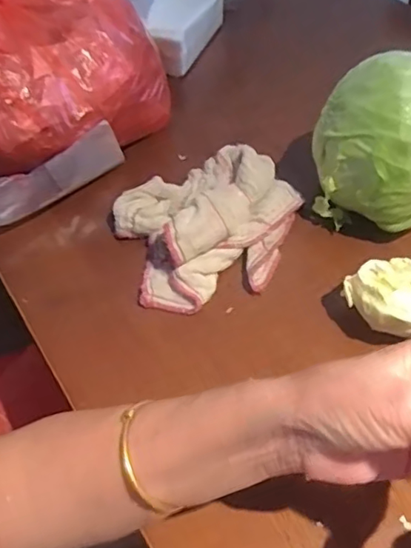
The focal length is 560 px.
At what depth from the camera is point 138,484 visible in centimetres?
30.7

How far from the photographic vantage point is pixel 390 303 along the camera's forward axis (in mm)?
394

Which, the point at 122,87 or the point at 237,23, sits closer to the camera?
the point at 122,87

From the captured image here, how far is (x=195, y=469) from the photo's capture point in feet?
0.967

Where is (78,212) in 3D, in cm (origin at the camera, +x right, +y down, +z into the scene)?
(-12.2, -5.9, 55.1)

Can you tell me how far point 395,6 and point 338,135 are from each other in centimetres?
44.2

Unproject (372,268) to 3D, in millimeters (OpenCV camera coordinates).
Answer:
(125, -4, 413)

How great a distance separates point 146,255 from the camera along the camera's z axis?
0.487 metres

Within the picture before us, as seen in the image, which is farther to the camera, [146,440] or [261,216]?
[261,216]

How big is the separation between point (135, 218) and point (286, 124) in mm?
319

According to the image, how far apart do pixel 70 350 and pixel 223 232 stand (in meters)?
0.154

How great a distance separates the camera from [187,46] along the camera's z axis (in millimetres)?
628

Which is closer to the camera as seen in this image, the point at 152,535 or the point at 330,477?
the point at 330,477

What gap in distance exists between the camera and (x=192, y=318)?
447 millimetres

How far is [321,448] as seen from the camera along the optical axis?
0.256 m

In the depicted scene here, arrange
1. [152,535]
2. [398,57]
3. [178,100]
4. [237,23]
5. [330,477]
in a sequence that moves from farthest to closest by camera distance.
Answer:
1. [237,23]
2. [178,100]
3. [398,57]
4. [152,535]
5. [330,477]

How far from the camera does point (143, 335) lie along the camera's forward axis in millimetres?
447

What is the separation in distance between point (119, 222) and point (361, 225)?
212 mm

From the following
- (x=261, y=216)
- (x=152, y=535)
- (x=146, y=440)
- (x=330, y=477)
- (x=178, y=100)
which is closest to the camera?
(x=330, y=477)

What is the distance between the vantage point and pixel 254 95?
2.350 ft

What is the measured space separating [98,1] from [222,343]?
320mm

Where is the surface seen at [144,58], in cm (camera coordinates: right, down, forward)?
(-5.6, -19.9, 52.8)

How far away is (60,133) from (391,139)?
273 mm
